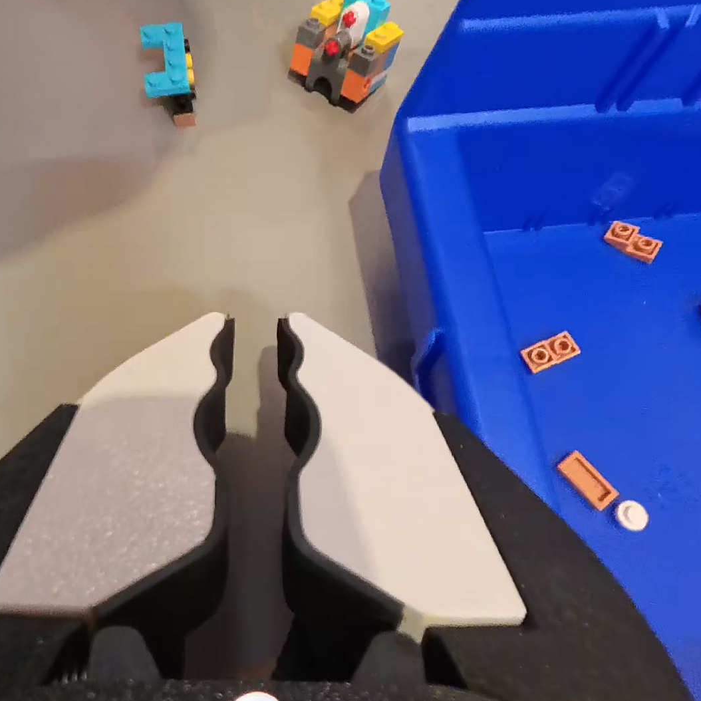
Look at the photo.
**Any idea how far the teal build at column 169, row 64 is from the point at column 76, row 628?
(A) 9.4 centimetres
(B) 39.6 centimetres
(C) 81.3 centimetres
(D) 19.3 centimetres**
(D) 19.3 centimetres

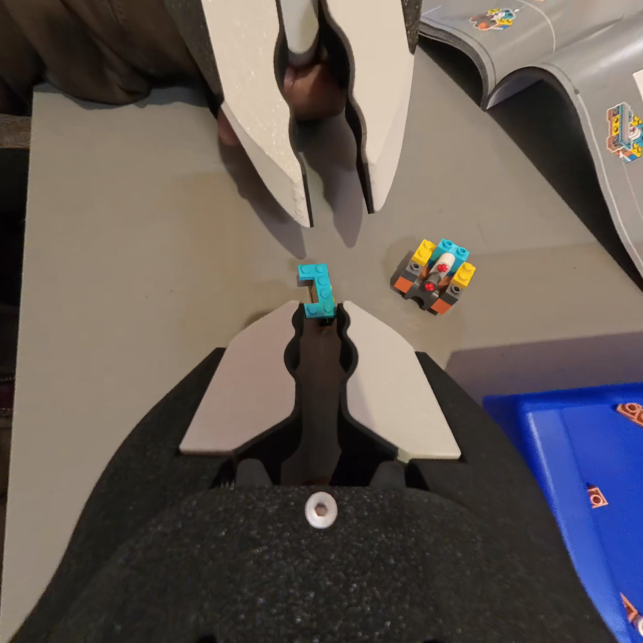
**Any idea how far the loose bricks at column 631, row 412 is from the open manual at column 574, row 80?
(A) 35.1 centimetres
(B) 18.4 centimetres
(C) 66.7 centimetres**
(B) 18.4 centimetres

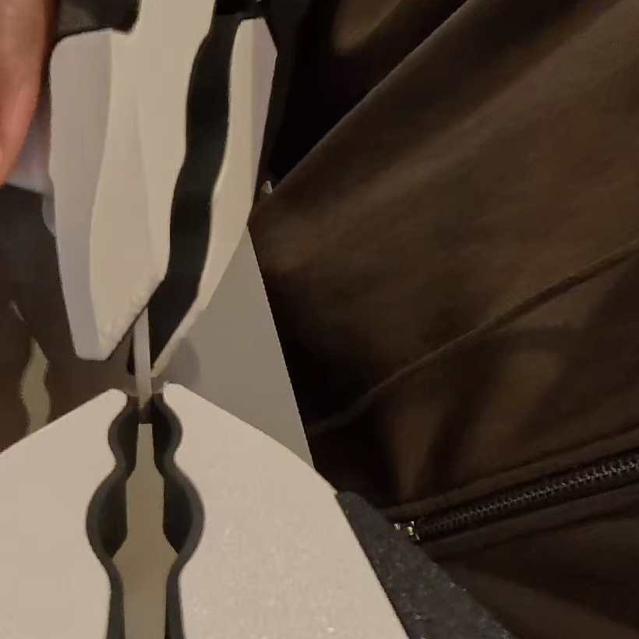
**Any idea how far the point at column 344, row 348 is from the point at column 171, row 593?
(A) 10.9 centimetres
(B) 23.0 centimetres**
(B) 23.0 centimetres

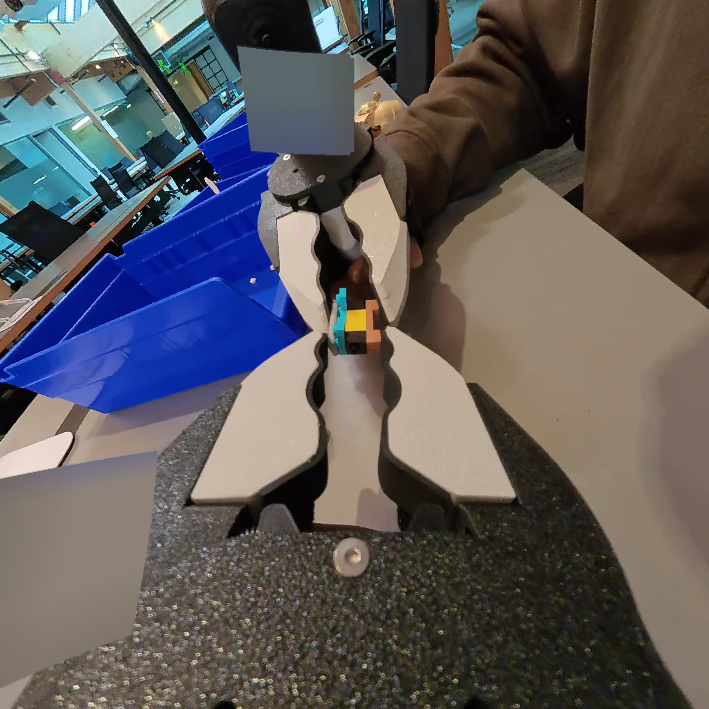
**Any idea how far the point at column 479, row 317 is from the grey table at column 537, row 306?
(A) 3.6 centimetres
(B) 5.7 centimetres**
(A) 3.6 centimetres

